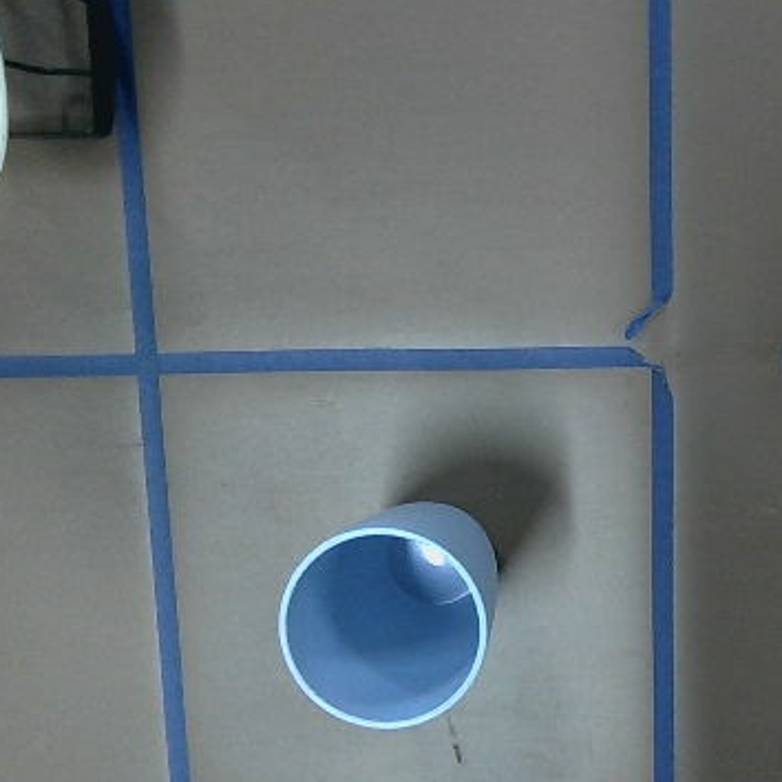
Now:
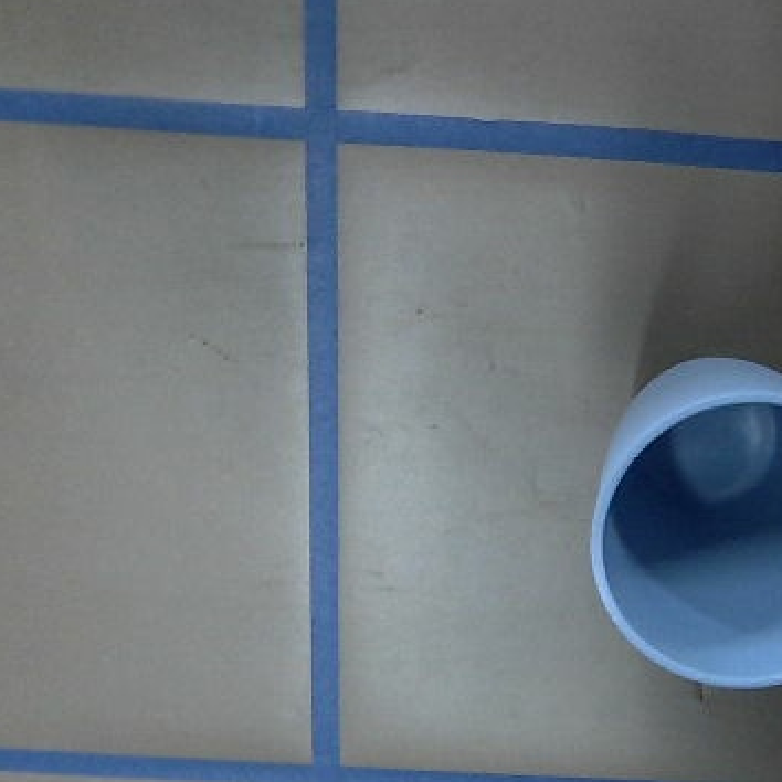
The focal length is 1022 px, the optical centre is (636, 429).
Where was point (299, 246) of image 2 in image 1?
[138, 446]
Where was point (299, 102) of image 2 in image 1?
[131, 350]
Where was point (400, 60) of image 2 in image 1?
[196, 317]
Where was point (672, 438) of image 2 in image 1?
[412, 562]
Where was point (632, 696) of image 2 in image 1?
[408, 762]
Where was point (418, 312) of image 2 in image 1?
[222, 485]
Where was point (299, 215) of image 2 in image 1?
[135, 425]
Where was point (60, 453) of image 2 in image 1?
out of view
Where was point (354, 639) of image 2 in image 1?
[197, 729]
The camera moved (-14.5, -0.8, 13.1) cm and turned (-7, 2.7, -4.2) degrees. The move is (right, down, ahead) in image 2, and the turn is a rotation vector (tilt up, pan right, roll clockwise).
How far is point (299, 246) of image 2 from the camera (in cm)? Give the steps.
In image 1: (138, 446)
Lens distortion: small
Corrected for the turn = (138, 446) rotated by (7, -2.7, 4.2) degrees = (78, 280)
Disparity in x = 78 - 299 = -221 px
Pixels from centre = 78 - 636 = -558 px
Depth = (focal length * move right - pixels from centre * move ahead) / disparity = (1022 * (-14.5) - (-558) * 13.1) / (-221) = (-14819 - (-7309.8)) / (-221) = -7509.2 / (-221) = 34.0 cm
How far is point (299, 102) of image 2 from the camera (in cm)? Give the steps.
In image 1: (131, 350)
Lens distortion: small
Corrected for the turn = (131, 350) rotated by (7, -2.7, 4.2) degrees = (71, 178)
Disparity in x = 71 - 299 = -228 px
Pixels from centre = 71 - 636 = -565 px
Depth = (focal length * move right - pixels from centre * move ahead) / disparity = (1022 * (-14.5) - (-565) * 13.1) / (-228) = (-14819 - (-7401.5)) / (-228) = -7417.5 / (-228) = 32.5 cm
